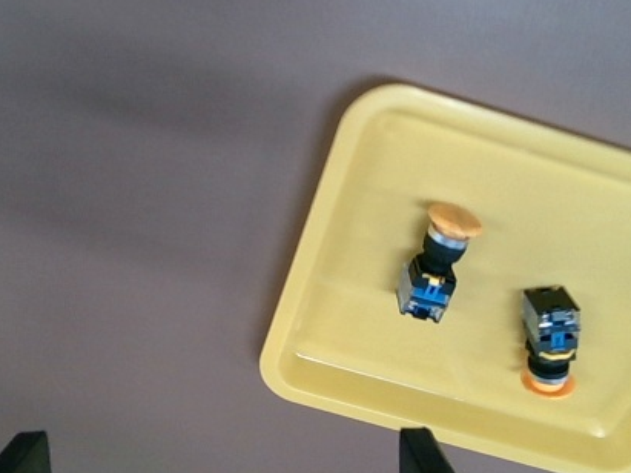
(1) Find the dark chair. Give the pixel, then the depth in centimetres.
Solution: no dark chair in this image
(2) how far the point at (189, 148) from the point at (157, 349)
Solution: 18.2 centimetres
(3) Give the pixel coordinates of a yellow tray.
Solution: (352, 300)
